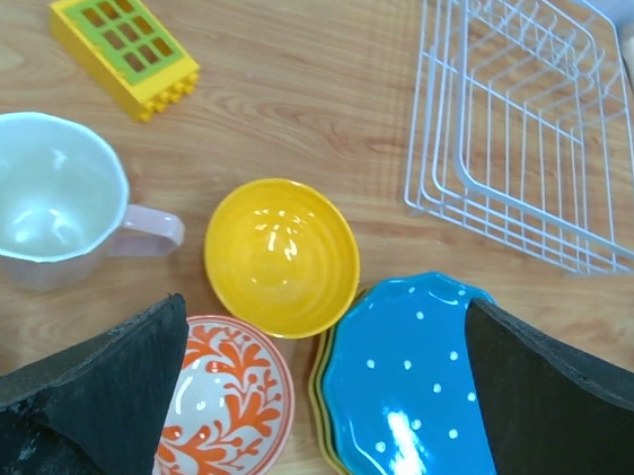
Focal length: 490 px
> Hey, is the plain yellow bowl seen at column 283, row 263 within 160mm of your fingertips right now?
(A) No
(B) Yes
(A) No
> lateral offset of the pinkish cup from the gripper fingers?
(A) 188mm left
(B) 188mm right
(A) 188mm left
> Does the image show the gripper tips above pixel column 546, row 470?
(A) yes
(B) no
(A) yes
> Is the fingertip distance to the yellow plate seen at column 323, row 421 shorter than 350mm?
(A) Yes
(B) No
(A) Yes
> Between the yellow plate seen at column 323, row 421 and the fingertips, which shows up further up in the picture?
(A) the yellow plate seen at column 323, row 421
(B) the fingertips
(B) the fingertips
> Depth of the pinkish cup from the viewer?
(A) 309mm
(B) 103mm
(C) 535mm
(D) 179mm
(A) 309mm
